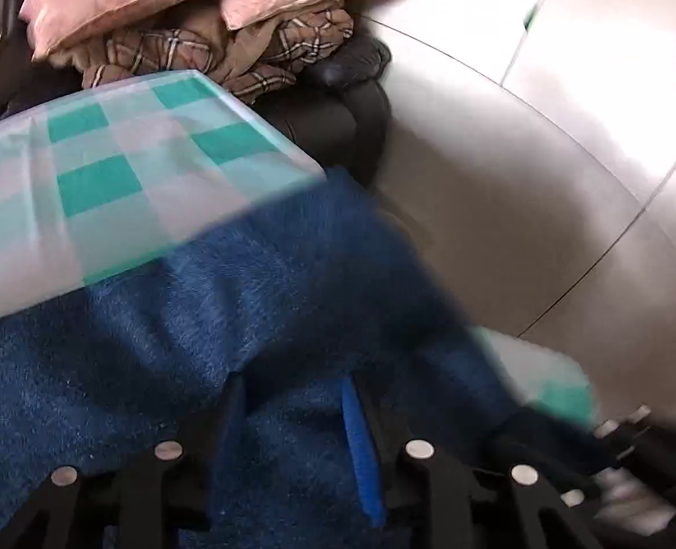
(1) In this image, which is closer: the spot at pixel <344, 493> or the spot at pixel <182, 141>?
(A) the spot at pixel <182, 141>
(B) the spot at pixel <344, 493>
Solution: (B) the spot at pixel <344, 493>
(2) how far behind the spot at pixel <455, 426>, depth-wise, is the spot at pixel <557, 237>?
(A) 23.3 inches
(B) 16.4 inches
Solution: (A) 23.3 inches
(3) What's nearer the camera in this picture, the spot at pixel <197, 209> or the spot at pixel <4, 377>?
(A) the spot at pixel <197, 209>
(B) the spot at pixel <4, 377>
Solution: (B) the spot at pixel <4, 377>
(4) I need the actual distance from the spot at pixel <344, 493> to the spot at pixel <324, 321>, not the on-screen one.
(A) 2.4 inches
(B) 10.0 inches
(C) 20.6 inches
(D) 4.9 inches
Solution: (A) 2.4 inches
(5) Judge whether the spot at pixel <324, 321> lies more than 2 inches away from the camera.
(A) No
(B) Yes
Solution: (B) Yes
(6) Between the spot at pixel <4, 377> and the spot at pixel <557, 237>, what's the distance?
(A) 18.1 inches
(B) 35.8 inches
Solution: (B) 35.8 inches
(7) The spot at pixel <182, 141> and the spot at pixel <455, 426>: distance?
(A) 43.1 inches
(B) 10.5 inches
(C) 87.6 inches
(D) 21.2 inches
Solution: (B) 10.5 inches
